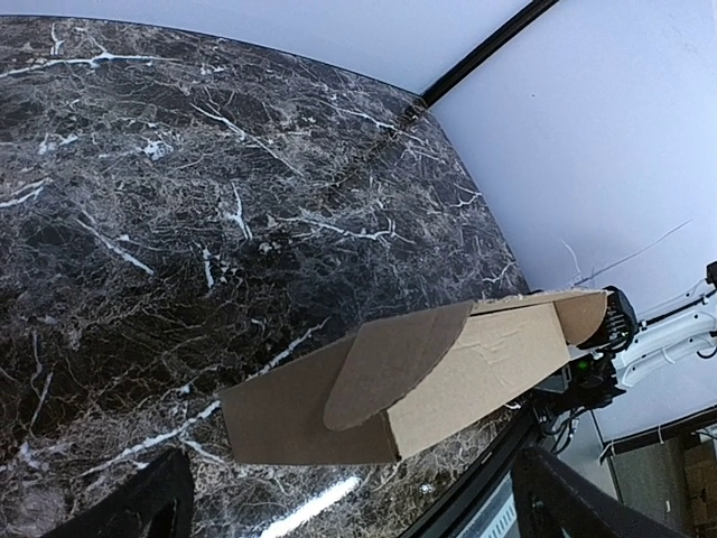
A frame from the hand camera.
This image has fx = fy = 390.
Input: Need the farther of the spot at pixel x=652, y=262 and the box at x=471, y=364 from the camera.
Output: The spot at pixel x=652, y=262 is more distant.
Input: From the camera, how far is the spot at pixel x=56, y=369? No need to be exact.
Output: Looks like 216 mm.
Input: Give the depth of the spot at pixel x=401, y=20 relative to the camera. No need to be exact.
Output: Depth: 659 mm.
